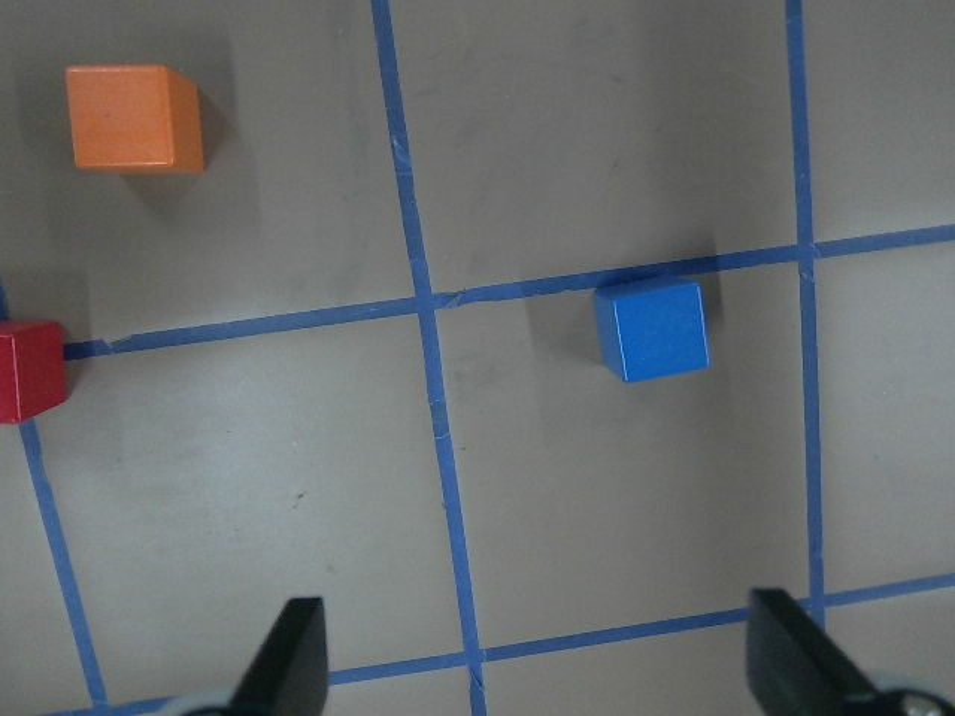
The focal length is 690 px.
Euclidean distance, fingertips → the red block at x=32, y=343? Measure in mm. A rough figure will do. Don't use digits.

three hundred forty-one millimetres

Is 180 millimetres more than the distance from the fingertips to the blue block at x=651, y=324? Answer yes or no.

no

